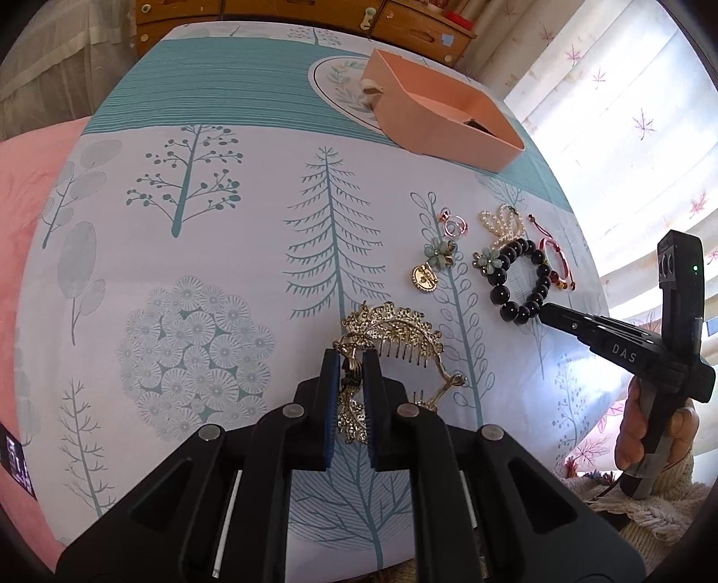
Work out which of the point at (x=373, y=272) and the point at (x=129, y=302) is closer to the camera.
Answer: the point at (x=129, y=302)
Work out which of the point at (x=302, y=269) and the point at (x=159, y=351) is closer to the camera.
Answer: the point at (x=159, y=351)
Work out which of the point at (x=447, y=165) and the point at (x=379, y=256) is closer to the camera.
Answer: the point at (x=379, y=256)
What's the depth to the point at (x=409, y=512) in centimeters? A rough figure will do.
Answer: 12cm
